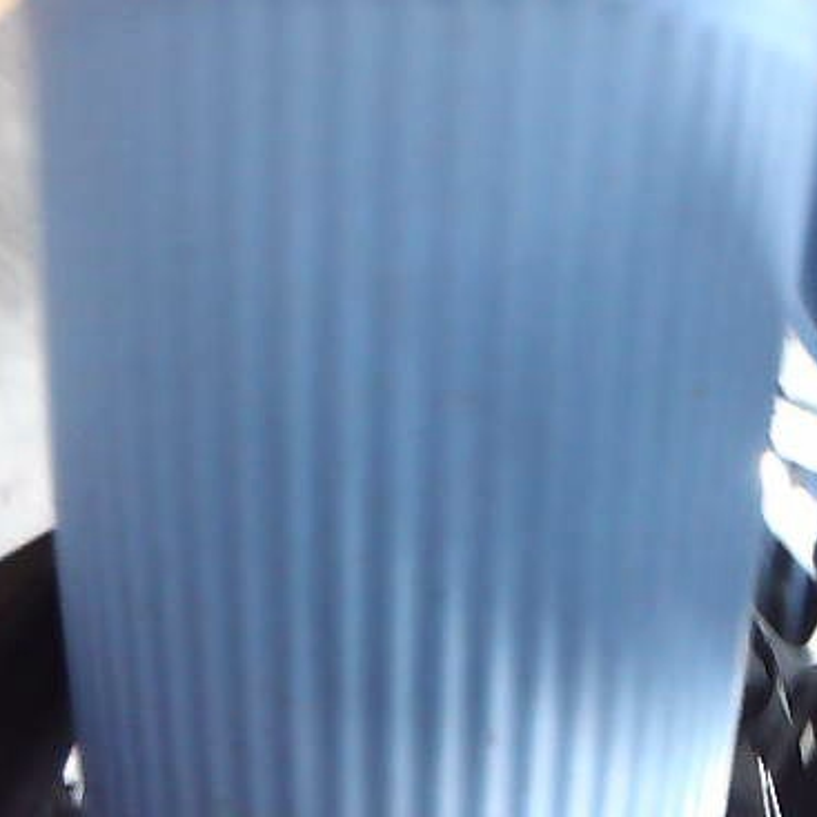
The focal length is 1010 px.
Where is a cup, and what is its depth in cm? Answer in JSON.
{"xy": [426, 170], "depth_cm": 6.8}
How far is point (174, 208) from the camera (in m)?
0.07
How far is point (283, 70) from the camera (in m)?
0.07
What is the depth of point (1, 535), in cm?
31.3
